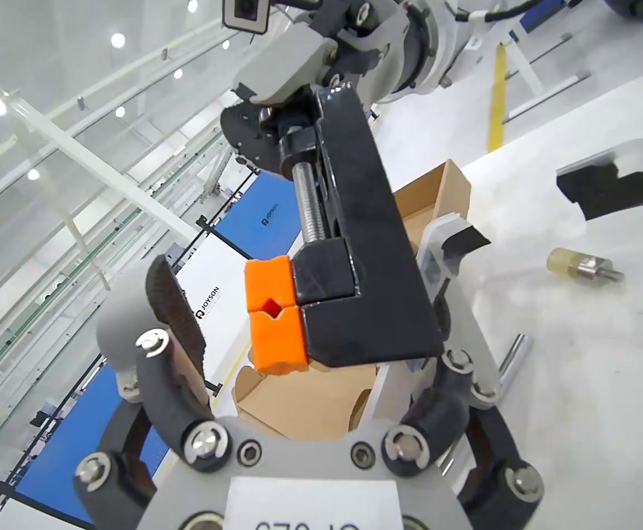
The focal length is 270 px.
The distance from the camera to the spot at pixel column 339, row 66 is 13.5cm.
The distance from the camera to the spot at pixel column 409, row 120 is 341.4cm.
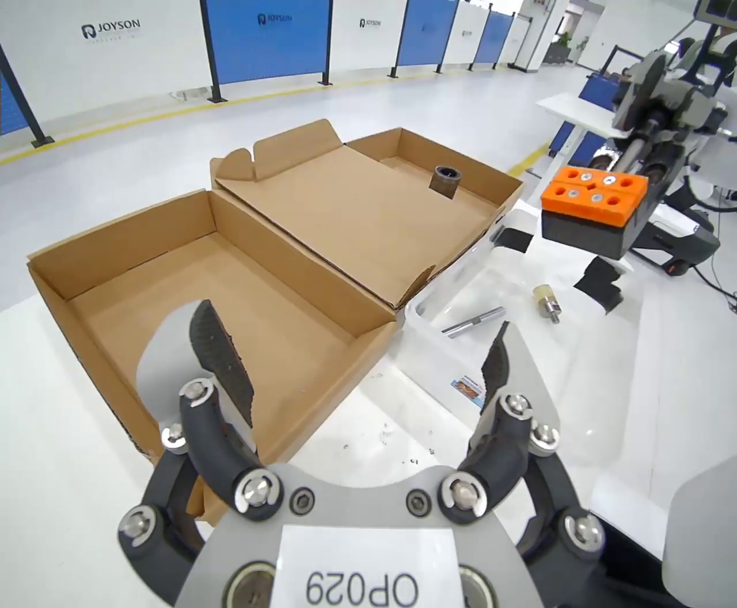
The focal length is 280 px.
The distance from the camera to the spot at pixel column 113, row 522 is 19.3cm.
The distance from the camera to the spot at pixel column 524, row 130 is 316.6cm.
